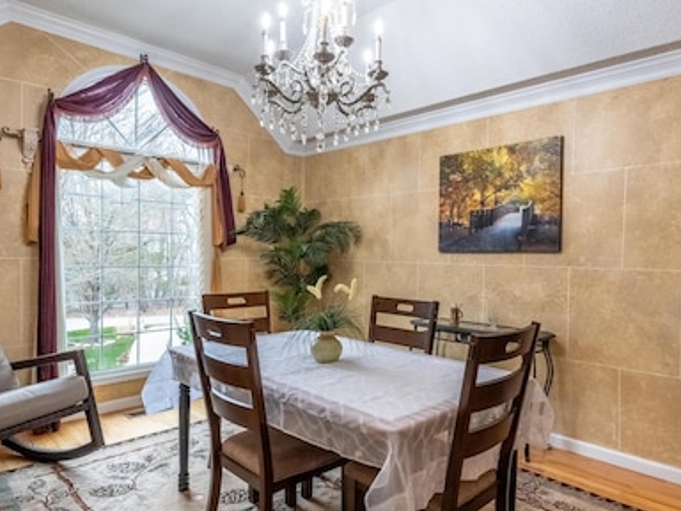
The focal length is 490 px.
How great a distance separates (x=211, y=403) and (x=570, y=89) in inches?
116

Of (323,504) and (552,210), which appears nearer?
(323,504)

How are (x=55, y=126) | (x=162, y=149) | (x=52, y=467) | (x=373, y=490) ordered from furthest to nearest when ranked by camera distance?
(x=162, y=149)
(x=55, y=126)
(x=52, y=467)
(x=373, y=490)

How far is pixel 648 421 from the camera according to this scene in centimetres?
289

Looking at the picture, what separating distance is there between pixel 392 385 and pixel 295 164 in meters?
3.65

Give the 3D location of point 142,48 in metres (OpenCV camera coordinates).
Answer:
(-1.62, -1.69, 4.03)

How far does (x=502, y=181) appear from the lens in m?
3.56

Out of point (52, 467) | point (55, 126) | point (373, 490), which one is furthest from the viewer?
point (55, 126)

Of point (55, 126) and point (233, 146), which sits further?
point (233, 146)

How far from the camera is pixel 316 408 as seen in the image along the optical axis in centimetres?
175

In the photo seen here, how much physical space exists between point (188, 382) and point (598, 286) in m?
2.56

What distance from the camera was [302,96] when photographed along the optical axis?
2.41m

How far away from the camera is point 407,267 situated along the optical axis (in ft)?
13.9

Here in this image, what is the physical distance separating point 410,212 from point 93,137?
2632 mm

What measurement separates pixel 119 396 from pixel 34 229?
1468 millimetres

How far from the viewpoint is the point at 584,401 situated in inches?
124

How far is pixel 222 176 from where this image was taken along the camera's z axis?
4468 mm

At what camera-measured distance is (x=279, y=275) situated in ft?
16.0

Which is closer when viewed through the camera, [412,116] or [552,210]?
[552,210]

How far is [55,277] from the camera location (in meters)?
3.55

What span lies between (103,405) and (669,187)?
13.9ft

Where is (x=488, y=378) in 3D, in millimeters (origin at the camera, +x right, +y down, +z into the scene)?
(599, 500, 1946)

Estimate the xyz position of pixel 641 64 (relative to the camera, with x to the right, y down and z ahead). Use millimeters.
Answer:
(1811, -1146, 2924)
